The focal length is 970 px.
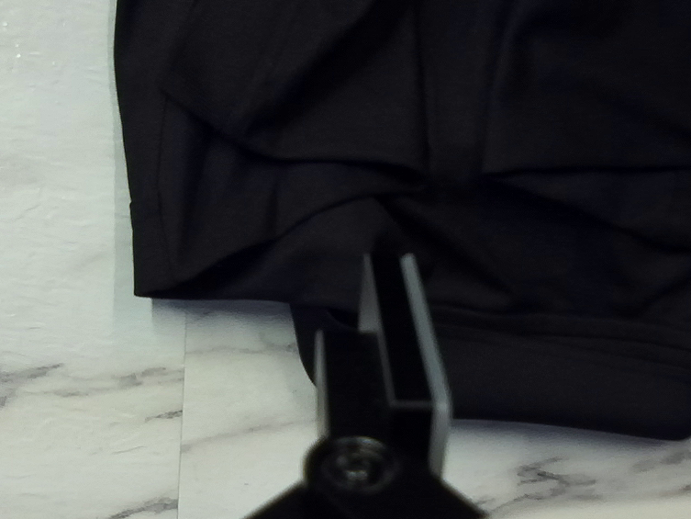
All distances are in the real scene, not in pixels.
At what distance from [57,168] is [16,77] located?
3.7 centimetres

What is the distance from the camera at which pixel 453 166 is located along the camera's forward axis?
37.5 cm

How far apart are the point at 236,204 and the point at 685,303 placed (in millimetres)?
186

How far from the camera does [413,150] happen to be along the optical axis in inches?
14.66

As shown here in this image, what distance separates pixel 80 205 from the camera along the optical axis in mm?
365

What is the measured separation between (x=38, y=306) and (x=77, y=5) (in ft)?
0.377

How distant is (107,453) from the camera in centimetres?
37.9

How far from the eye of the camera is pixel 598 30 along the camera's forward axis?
383 millimetres

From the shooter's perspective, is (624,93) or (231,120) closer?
(231,120)

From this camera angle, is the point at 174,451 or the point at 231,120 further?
the point at 174,451

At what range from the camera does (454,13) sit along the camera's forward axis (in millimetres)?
381

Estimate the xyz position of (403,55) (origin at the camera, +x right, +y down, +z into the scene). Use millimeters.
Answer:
(22, -79, 380)

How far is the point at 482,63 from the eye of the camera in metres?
0.379

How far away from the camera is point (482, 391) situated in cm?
37.5

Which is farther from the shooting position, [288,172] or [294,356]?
[294,356]

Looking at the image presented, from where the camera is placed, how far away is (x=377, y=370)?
124 mm

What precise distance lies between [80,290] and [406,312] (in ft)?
0.871

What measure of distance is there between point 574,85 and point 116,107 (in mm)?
176

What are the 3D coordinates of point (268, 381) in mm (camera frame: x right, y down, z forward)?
(-32, 49, 390)

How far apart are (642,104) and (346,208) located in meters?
0.123

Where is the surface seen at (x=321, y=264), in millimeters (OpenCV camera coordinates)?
(-9, 2, 349)
